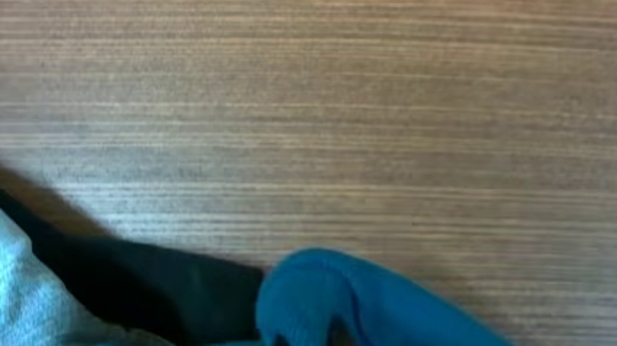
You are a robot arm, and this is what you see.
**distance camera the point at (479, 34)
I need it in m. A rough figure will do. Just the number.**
0.21

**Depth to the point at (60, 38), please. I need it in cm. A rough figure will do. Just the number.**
22

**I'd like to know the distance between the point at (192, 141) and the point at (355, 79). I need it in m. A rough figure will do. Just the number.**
0.08

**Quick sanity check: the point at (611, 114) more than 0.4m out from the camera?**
no

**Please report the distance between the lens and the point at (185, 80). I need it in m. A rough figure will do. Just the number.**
0.21

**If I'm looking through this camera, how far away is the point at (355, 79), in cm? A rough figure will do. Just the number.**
21

